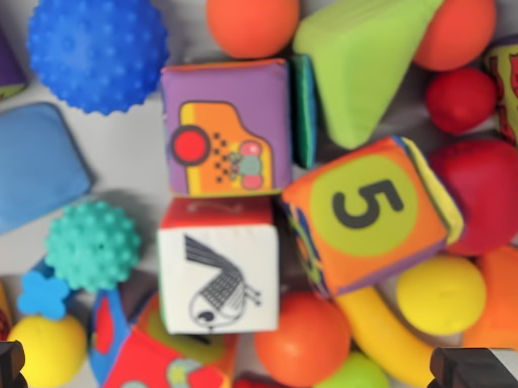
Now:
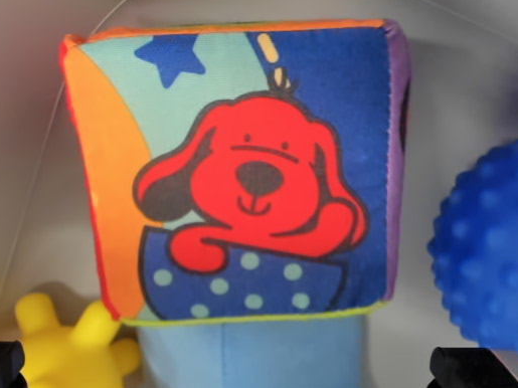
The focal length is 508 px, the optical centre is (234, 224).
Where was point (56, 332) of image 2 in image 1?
out of view
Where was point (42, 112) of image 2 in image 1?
out of view
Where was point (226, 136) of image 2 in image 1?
out of view
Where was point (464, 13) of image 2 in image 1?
out of view
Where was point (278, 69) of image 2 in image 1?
out of view
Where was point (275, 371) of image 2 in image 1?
out of view
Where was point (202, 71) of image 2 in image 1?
out of view
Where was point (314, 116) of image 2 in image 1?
out of view
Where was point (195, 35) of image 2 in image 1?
out of view
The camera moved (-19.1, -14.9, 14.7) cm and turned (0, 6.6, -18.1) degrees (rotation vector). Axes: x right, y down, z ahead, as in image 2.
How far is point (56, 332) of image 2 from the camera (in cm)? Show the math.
Match in image 1: out of view, so can't triangulate
Depth ≈ 19.1 cm
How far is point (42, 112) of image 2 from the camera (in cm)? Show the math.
Match in image 1: out of view, so can't triangulate
Depth ≈ 17.0 cm
